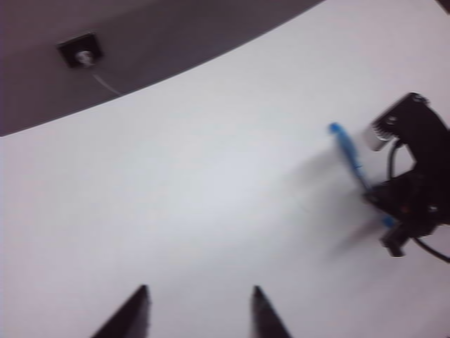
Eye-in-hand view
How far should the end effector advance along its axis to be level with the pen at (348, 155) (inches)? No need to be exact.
Around 12 in.
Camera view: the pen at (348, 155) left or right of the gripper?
Right.
